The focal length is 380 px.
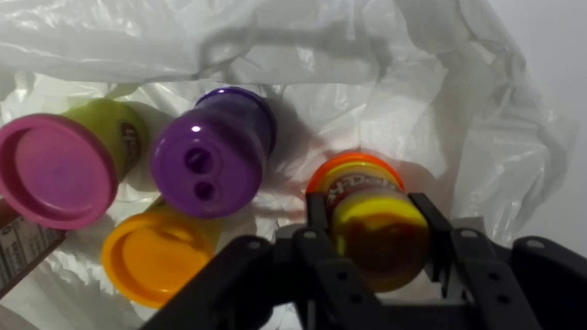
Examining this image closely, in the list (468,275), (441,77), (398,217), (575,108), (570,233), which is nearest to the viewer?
(468,275)

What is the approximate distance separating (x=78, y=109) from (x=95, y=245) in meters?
0.10

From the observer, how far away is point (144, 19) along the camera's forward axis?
0.15m

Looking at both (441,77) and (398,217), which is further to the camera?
(441,77)

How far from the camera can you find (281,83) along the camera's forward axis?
0.538 feet

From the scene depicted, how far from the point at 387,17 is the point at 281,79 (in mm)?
50

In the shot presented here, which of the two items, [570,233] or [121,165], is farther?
[570,233]

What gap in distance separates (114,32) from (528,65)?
18.4 cm

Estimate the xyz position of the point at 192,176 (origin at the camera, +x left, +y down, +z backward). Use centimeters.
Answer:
(3.9, 0.4, -14.6)

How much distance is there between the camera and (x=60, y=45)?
150 millimetres

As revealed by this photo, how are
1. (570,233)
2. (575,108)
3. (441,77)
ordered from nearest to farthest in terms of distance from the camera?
(441,77)
(575,108)
(570,233)

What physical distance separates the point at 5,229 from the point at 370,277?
169 millimetres

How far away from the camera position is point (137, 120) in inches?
7.67

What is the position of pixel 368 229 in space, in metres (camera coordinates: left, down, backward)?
(-0.027, 0.023, -0.136)

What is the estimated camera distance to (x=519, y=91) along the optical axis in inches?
5.59

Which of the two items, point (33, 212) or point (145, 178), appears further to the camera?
point (145, 178)

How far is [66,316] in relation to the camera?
0.766ft

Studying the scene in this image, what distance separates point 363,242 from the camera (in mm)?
136

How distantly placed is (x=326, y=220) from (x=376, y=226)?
0.075 feet

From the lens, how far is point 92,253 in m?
0.23

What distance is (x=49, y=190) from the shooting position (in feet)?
0.54

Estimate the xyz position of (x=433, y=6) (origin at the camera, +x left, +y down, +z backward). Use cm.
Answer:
(-5.5, -6.2, -14.8)

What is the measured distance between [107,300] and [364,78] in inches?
8.25
